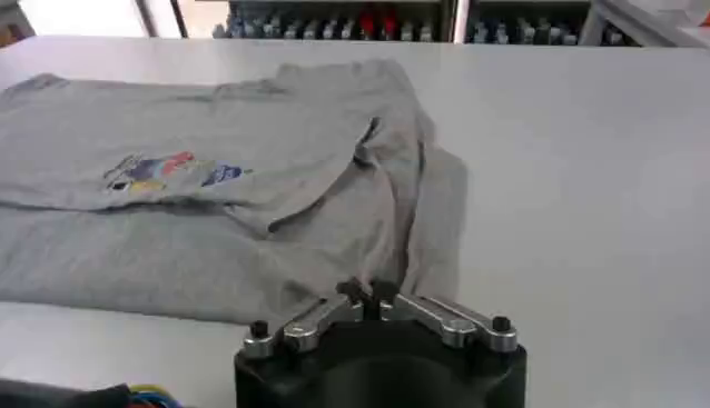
### Could you tell me how far apart the point at (634,301) and the point at (325,192) really are (cm)? Number only.
24.0

### Between the point at (423,257) and the point at (325,192), what's closest to the camera?
point at (423,257)

### Estimate the camera's range to the point at (453,76). Answer in cm. Number only.
50.8

### Please tell me whether the point at (420,125) or the point at (432,189) is farther from the camera.
point at (420,125)

### Find the depth of the point at (237,177). Answer in cm. Number only.
34.9

### What's the spatial distance between the point at (453,76) and the point at (423,257) (cm)? Number only.
33.1

### What is the depth value of the point at (634,301) (cm)? Number only.
23.5

